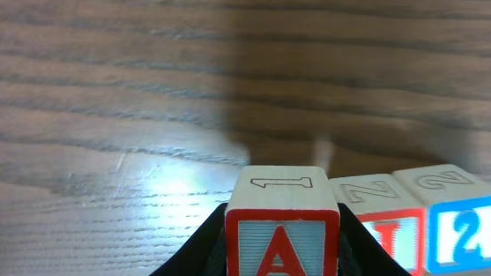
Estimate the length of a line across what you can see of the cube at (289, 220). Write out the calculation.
True span: about 3.0 cm
Edge pixels: (225, 220), (339, 220)
Span in the image = 339 - 225 = 114 px
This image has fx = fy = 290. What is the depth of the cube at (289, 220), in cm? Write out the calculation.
Distance = focal length * true span / span in the image = 290 * 3.0 / 114 = 7.6 cm
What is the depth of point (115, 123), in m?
0.116
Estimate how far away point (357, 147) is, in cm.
12.5
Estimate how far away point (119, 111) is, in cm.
11.5
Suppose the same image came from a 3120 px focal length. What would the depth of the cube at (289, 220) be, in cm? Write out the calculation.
Distance = focal length * true span / span in the image = 3120 * 3.0 / 114 = 82.1 cm
